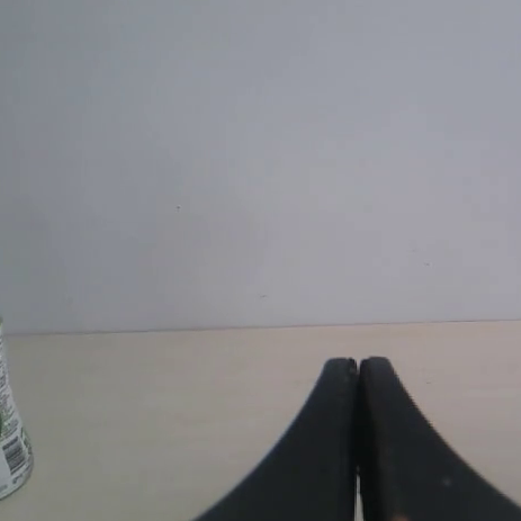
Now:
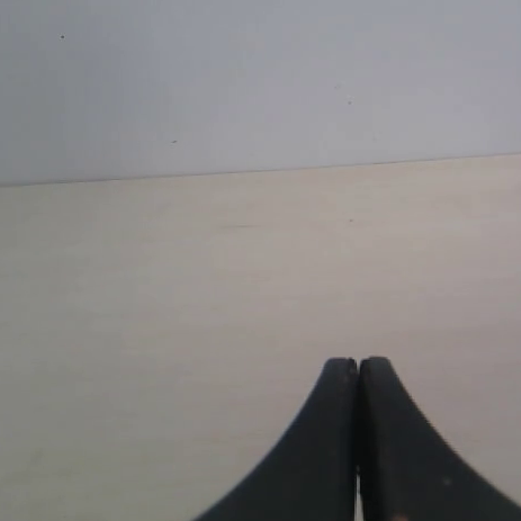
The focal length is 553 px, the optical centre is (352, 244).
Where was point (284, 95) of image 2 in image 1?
[365, 257]
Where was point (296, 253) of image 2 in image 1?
hidden
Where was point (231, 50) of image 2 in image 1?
[320, 218]
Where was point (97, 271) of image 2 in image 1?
[183, 425]
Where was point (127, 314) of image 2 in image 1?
[209, 474]
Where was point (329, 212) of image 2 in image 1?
[405, 372]
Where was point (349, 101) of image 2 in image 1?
[426, 264]
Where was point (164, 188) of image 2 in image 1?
[249, 340]
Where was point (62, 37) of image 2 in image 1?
[178, 208]
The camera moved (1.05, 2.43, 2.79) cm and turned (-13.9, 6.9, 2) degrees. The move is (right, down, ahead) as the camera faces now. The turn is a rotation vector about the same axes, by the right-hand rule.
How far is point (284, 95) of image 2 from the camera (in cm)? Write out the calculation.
Match in image 1: (365, 257)
Lens distortion: small
Corrected for the turn = (365, 257) rotated by (13.9, -6.9, -2) degrees = (295, 121)
Parallax in y = 121 - 95 = 26 px
Pixels from centre = 121 - 244 = -123 px
Depth = (focal length × move down - pixels from centre × move ahead) / parallax = (553 × 2.43 - (-123) × 2.79) / 26 = (1343.79 - (-343.17)) / 26 = 1686.96 / 26 = 64.9 cm
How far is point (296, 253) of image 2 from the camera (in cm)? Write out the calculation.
Match in image 1: hidden, so can't triangulate
Depth by eye ≈ 52.8 cm
